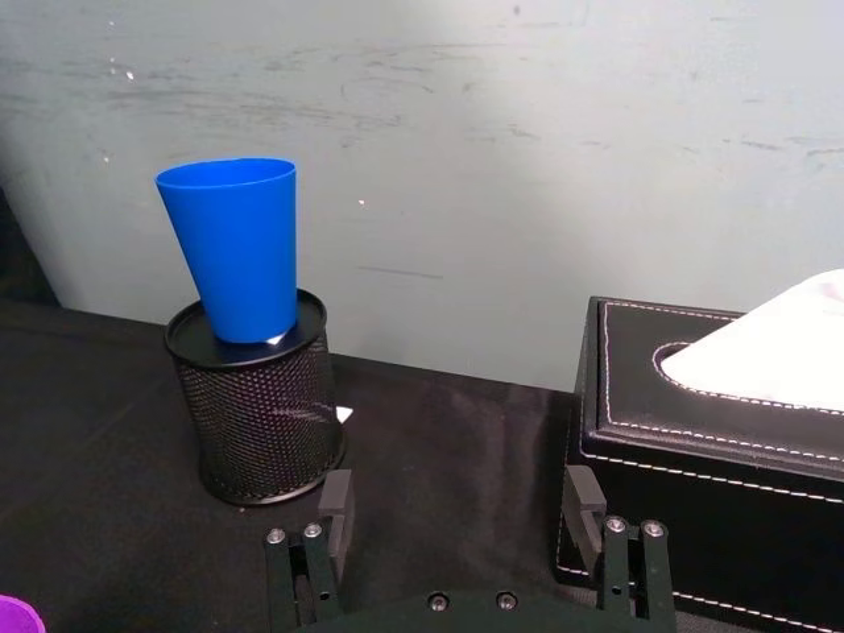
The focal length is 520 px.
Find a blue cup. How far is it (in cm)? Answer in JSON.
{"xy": [230, 207], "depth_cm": 21.9}
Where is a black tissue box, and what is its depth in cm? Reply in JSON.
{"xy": [740, 474], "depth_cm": 19.1}
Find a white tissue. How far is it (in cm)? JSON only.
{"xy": [781, 352], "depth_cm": 22.3}
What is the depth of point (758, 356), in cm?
22.7
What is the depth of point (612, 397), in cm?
22.4
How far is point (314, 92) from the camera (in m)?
0.607
